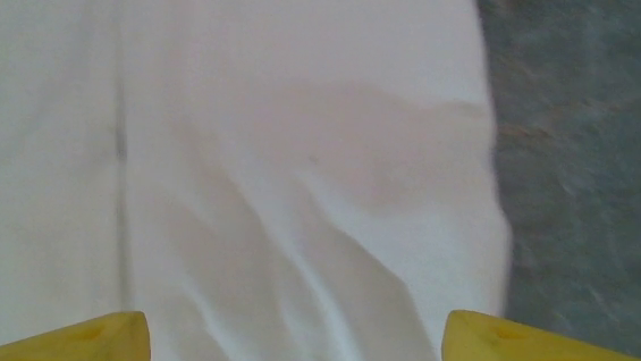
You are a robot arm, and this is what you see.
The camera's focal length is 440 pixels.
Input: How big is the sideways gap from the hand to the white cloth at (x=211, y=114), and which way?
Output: 2.8 centimetres left
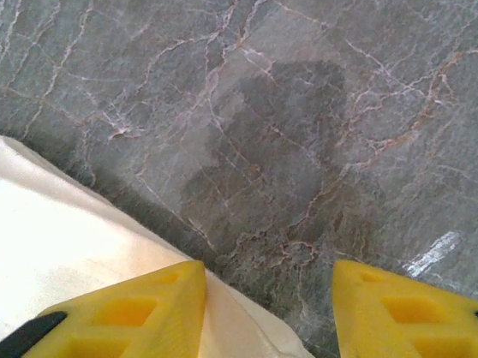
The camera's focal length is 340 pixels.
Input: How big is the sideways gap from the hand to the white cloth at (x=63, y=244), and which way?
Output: 6.1 centimetres left
